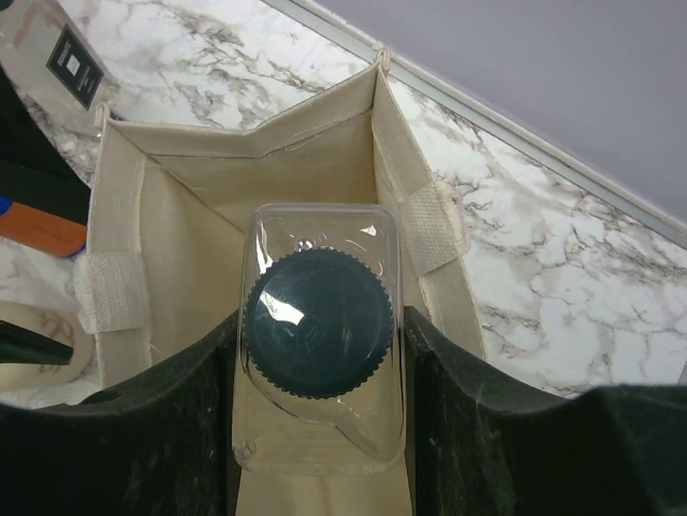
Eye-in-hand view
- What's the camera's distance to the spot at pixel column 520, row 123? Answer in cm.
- around 55 cm
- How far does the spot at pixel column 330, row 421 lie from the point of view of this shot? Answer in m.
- around 0.11 m
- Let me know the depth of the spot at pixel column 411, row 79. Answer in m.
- around 0.55 m
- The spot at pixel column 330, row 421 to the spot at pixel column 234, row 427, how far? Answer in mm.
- around 24 mm
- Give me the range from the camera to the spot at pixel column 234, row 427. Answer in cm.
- around 11 cm
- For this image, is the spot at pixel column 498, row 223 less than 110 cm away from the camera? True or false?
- true
